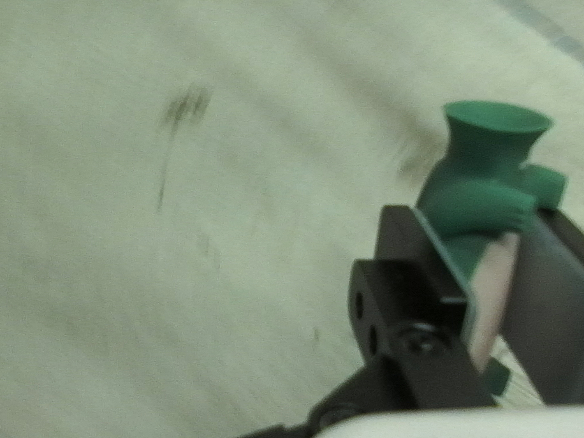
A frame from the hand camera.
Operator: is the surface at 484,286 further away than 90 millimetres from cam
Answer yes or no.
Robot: yes
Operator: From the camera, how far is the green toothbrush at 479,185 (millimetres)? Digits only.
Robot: 150
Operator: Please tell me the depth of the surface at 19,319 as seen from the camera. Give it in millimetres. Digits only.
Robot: 328
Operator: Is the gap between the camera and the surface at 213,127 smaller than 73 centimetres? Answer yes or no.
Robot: yes
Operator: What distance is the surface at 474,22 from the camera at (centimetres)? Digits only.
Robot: 28.1
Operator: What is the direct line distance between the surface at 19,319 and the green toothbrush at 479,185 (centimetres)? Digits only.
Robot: 25.6
